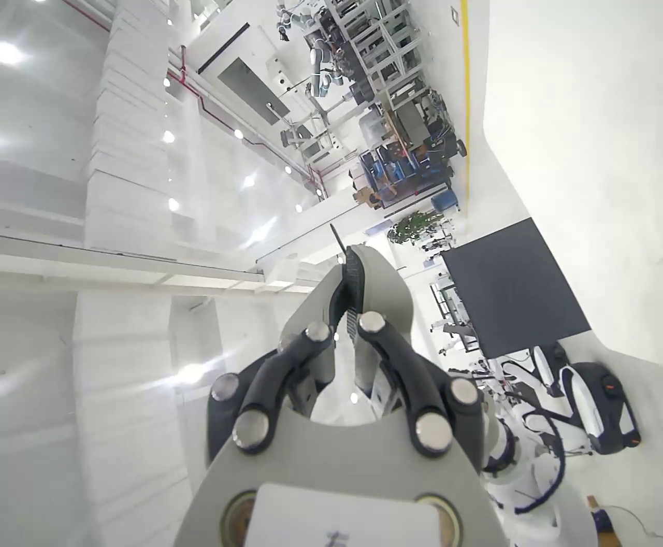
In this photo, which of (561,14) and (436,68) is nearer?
(561,14)

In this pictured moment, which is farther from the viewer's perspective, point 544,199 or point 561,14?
point 544,199

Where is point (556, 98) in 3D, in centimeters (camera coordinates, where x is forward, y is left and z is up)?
(33.4, -31.8, 22.9)

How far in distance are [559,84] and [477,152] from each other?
10.782 ft

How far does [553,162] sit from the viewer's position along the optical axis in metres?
0.416

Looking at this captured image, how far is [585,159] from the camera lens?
337 millimetres

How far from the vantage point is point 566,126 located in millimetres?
340

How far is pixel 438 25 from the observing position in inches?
90.03

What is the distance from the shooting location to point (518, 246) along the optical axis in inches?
57.79

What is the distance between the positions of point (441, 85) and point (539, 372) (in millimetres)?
3761

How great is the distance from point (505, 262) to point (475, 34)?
1.744m

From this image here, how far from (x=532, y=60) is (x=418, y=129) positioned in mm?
4185

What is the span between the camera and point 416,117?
12.843 ft

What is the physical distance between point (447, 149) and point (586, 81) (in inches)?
170.79

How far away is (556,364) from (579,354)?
1.458ft

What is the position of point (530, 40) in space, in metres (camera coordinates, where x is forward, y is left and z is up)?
(0.323, -0.276, 0.309)

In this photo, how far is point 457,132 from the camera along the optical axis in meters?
3.448

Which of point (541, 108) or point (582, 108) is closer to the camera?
point (582, 108)

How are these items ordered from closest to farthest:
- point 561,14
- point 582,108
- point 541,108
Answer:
point 561,14
point 582,108
point 541,108

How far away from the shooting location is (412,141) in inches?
161.71

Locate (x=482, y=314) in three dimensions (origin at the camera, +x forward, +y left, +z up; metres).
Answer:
(1.529, -0.920, -0.350)

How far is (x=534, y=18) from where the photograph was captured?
0.954 feet

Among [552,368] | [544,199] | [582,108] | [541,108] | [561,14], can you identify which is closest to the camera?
[561,14]
